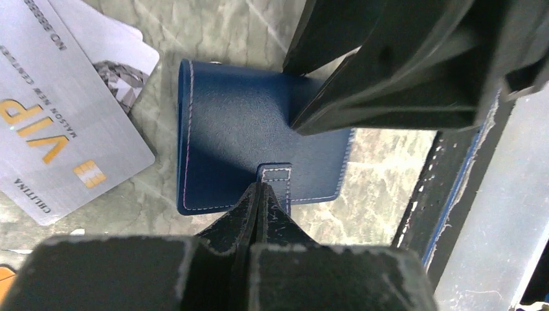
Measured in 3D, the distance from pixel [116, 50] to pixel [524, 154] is 19 in.
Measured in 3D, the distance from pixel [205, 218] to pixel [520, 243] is 23 in.
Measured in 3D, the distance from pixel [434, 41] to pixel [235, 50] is 4 in.
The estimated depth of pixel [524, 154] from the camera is 15 in.
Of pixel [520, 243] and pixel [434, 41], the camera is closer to pixel [434, 41].
